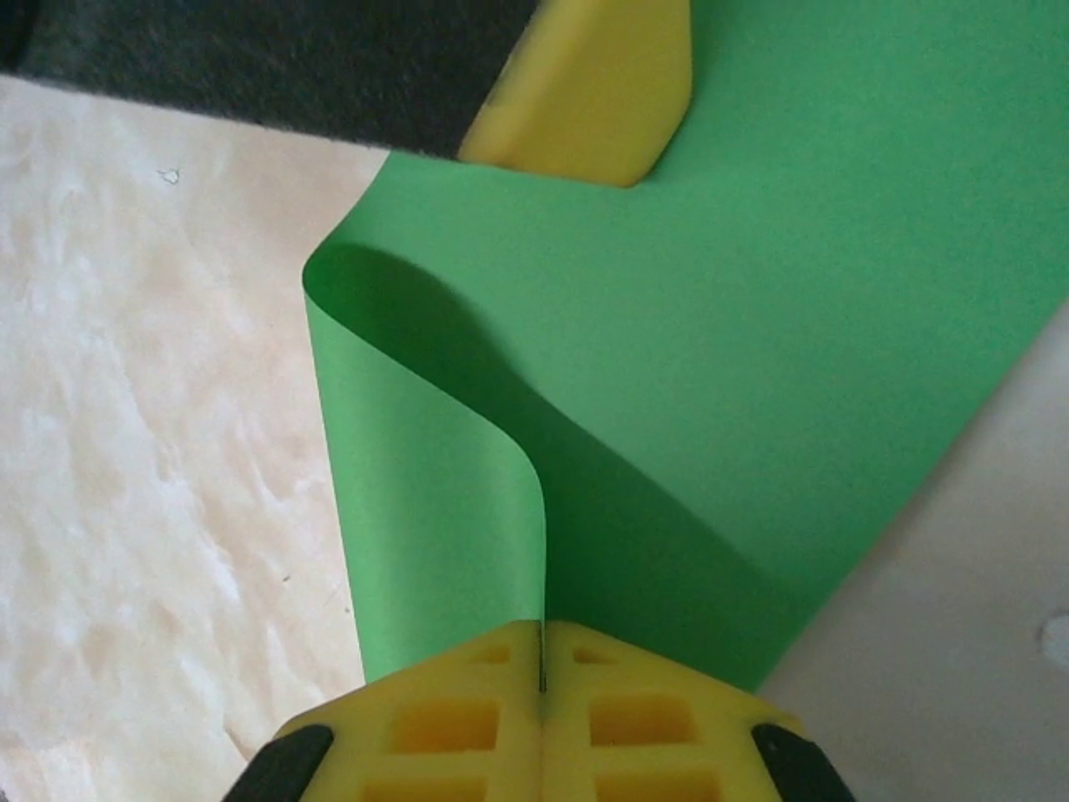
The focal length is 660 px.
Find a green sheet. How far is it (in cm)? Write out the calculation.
Position in the image: (640, 413)
Opposite edges: (313, 343), (1028, 343)
Apparent size = 1028 − 313 = 715 px
Actual size ≈ 10.8 cm
Distance = focal length × actual size ÷ apparent size = 660 × 10.8 ÷ 715 = 10.0 cm
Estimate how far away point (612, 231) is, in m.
0.095
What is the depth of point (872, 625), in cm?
8.2
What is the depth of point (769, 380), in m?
0.087
